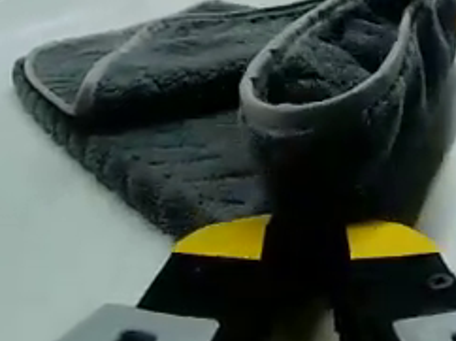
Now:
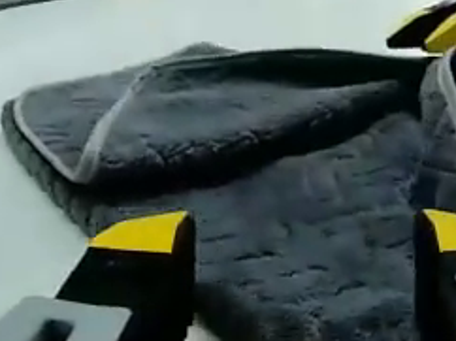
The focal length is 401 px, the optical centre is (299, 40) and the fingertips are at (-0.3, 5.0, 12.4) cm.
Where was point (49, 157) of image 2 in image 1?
[53, 99]
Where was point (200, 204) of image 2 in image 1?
[194, 130]
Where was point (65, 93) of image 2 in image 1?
[74, 48]
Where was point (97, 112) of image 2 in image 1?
[102, 54]
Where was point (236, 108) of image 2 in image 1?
[237, 44]
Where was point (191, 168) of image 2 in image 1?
[186, 95]
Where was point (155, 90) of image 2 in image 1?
[162, 38]
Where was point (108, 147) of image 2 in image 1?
[106, 79]
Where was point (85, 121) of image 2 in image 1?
[92, 69]
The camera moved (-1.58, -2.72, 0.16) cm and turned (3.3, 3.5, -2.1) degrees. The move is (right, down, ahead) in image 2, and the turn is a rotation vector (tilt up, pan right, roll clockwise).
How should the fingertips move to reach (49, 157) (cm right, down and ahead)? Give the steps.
Match in image 1: (53, 99)
Lens distortion: too large to triangulate
Depth ≈ 19.3 cm
Right of the camera ≈ -14.5 cm
Down from the camera ≈ 6.8 cm
Offset = (right, down, depth) - fingertips = (-14.5, 6.8, 19.3) - (-0.3, 5.0, 12.4) = (-14.2, 1.8, 6.9) cm
Would closing now pinch that exact spot? no
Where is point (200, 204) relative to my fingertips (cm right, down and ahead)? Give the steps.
Match in image 1: (194, 130)
Lens distortion: too large to triangulate
Depth ≈ 17.8 cm
Right of the camera ≈ -4.8 cm
Down from the camera ≈ 7.9 cm
Offset = (right, down, depth) - fingertips = (-4.8, 7.9, 17.8) - (-0.3, 5.0, 12.4) = (-4.5, 2.9, 5.4) cm
Would closing now pinch that exact spot? no
